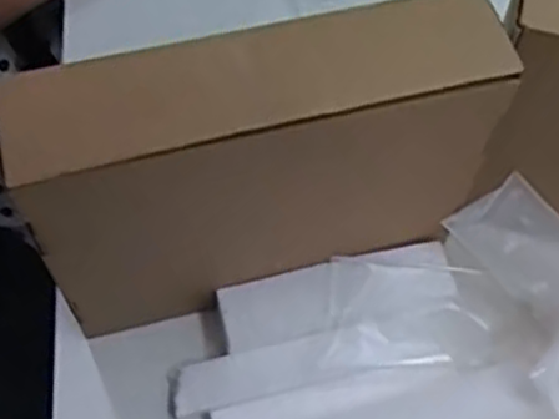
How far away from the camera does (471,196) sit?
712 millimetres

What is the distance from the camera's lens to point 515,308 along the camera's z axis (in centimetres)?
74.8

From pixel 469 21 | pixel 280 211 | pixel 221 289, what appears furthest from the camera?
pixel 221 289

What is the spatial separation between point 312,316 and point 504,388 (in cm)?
16.9

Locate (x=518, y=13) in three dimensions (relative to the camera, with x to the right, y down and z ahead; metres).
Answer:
(0.154, -0.127, 0.569)

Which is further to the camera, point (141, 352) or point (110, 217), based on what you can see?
point (141, 352)

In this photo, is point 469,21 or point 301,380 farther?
point 301,380

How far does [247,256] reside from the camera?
700 mm

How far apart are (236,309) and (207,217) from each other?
0.13 metres

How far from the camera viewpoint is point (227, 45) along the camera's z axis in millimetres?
565

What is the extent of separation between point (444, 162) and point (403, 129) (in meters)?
0.07

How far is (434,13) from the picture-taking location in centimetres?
57.4

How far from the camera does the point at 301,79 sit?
560 millimetres

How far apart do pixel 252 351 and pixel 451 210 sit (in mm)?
204

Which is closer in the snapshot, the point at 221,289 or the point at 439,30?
the point at 439,30

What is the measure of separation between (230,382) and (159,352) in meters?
0.07

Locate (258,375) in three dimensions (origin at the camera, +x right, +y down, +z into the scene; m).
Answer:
(-0.017, 0.140, 0.727)

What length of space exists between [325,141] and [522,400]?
294 mm

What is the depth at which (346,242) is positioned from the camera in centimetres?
74.4

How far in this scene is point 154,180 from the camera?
0.55 metres

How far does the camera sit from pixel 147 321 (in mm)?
759

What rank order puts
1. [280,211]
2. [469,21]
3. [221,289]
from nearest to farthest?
[469,21], [280,211], [221,289]

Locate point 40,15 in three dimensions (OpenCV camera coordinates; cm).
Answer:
(-27.1, -22.0, 101.1)
